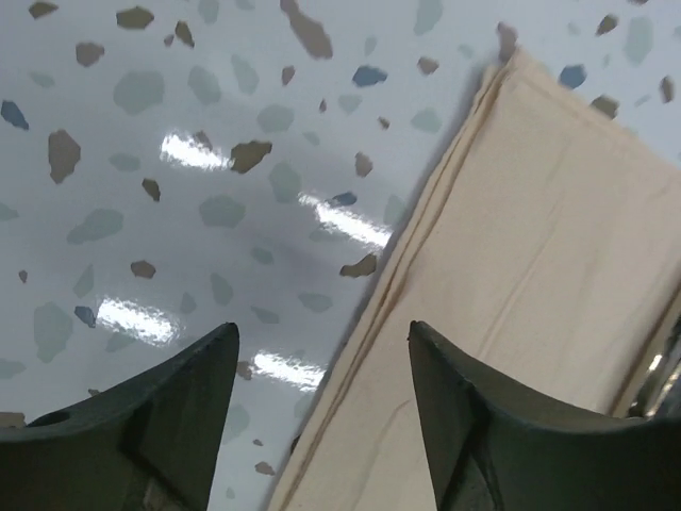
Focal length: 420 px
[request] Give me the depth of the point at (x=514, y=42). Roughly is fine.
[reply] About 20 centimetres from the camera.
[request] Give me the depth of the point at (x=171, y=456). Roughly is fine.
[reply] About 9 centimetres from the camera.
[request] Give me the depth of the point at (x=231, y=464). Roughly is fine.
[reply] About 21 centimetres from the camera.
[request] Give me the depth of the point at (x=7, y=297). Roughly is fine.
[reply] About 17 centimetres from the camera.
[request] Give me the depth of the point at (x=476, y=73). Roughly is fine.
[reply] About 20 centimetres from the camera.
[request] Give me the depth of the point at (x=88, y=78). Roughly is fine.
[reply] About 16 centimetres from the camera.
